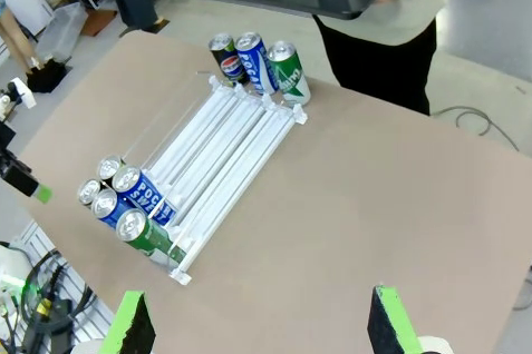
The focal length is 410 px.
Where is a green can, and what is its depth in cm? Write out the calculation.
Location: (136, 229)
Endpoints: (143, 252), (159, 226)
Apparent size = √((159 − 143)² + (252 − 226)²) = 31 px
Real size ≈ 4.6 cm
Distance from the camera = focal length × real size ÷ apparent size = 410 × 4.6 ÷ 31 = 60.8 cm
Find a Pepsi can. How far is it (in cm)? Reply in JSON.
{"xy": [250, 46], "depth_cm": 71.7}
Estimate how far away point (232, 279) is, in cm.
63.2
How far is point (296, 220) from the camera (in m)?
0.653
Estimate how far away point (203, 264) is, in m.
0.661
